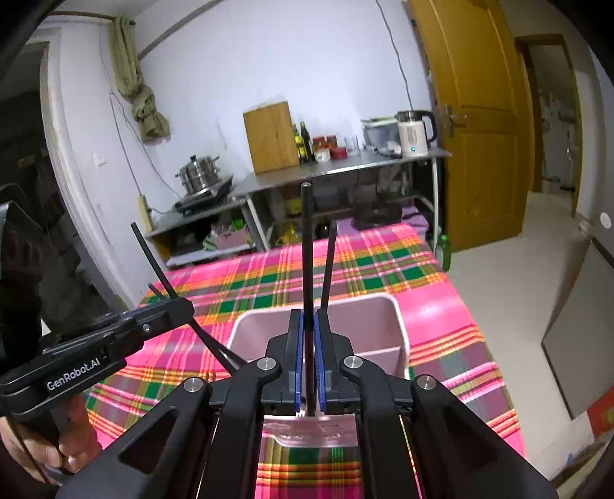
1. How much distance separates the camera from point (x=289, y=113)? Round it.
127 cm
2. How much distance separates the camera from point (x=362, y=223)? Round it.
133 cm
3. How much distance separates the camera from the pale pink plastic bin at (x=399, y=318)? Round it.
17 cm
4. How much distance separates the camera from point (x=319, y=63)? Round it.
113 cm
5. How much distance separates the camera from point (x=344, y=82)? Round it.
119 cm
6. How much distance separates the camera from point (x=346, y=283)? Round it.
43 cm
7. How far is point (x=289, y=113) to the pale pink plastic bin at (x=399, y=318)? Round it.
147 cm
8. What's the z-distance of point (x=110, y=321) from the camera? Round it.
12 cm
